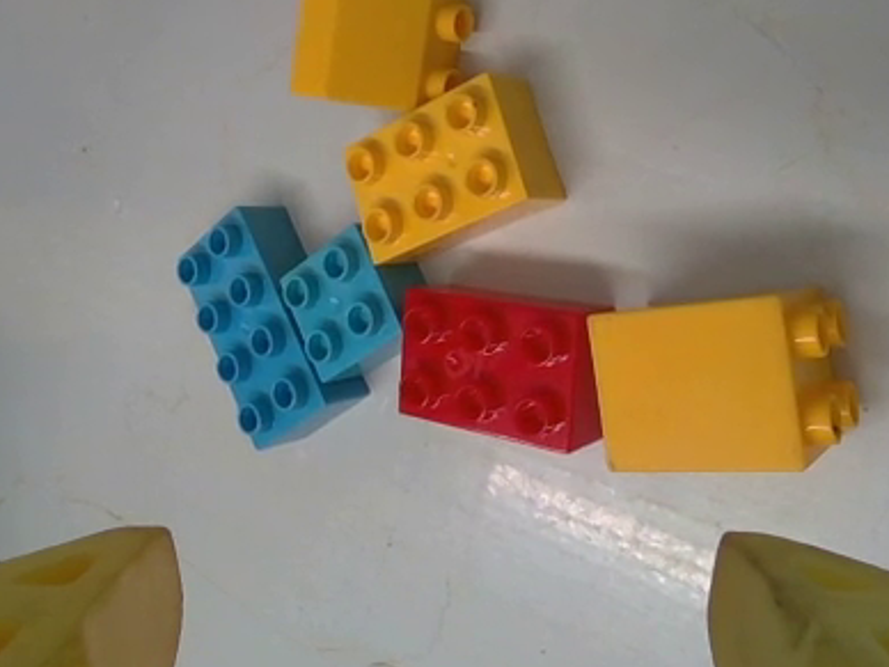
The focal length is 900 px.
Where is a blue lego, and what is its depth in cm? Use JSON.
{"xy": [232, 273], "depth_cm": 26.0}
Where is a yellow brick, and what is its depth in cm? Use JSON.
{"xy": [379, 40], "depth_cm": 22.2}
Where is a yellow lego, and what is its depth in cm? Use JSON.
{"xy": [716, 383], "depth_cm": 16.7}
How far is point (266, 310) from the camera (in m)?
0.252
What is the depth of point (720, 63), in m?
0.196
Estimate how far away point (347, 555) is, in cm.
26.3
